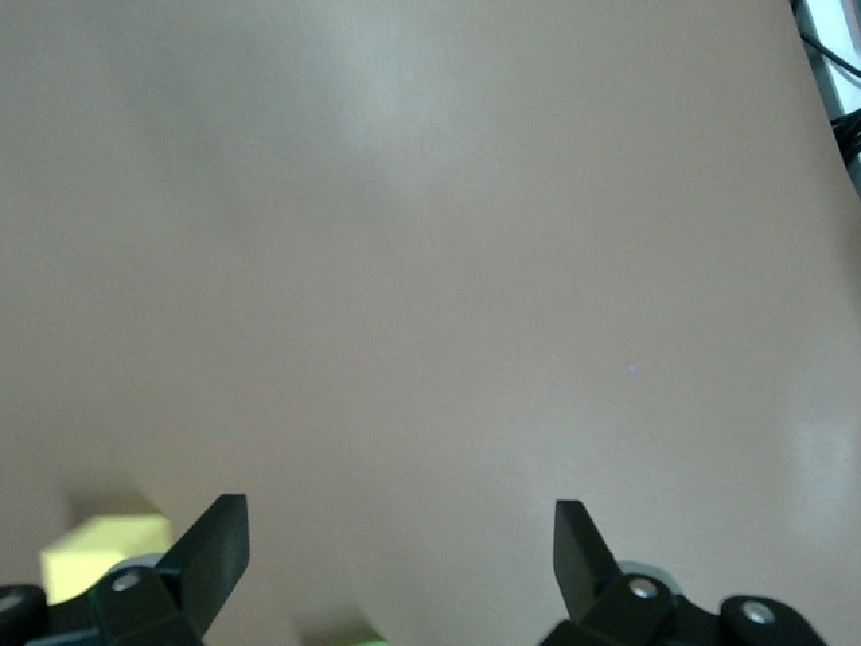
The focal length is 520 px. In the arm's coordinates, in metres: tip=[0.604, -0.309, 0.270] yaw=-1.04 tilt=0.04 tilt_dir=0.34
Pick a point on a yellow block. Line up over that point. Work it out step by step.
Yellow block: at (78, 559)
Spot straight below the gripper: (420, 386)
Offset right in the image: about -0.258 m
Offset up in the image: about -0.117 m
Image right, in the arm's axes = (cos(yaw), sin(yaw)) = (cos(-1.04), sin(-1.04)) = (0.506, -0.862)
Image up, in the arm's axes = (-sin(yaw), cos(yaw)) = (0.862, 0.506)
Move = offset right * image right + offset up * image up = -0.258 * (0.506, -0.862) + (-0.117) * (0.862, 0.506) = (-0.231, 0.163) m
New position = tip + move = (0.604, -0.309) + (-0.231, 0.163) = (0.373, -0.146) m
Distance to move = sqrt((-0.231)^2 + 0.163^2) = 0.283 m
Lined up before moving (within 0.02 m)? 0.283 >= 0.02, so no
